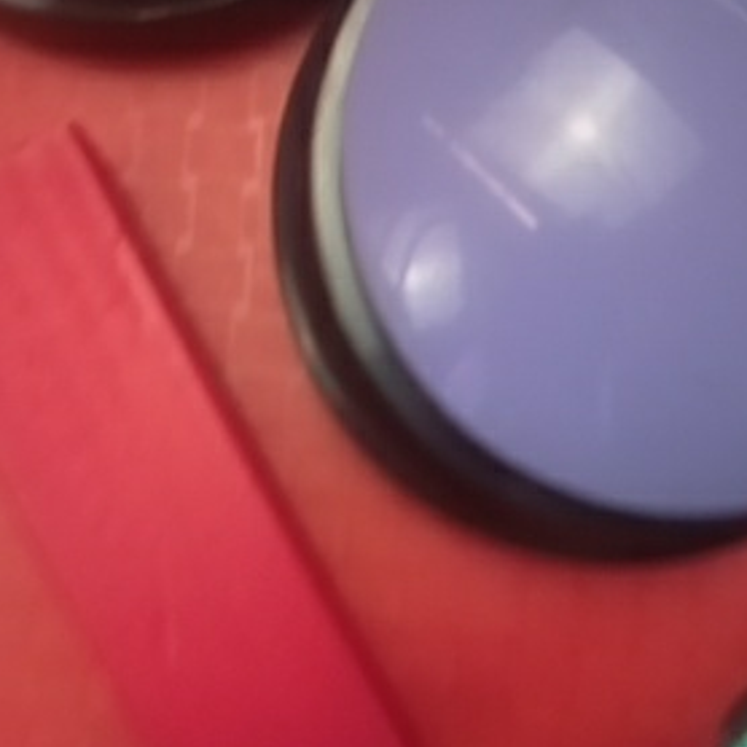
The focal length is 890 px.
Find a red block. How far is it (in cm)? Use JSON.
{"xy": [146, 498], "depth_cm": 10.7}
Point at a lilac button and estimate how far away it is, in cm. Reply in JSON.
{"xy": [681, 173], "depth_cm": 8.3}
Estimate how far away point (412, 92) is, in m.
0.09
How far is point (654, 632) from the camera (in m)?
0.12
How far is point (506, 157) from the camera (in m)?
0.08
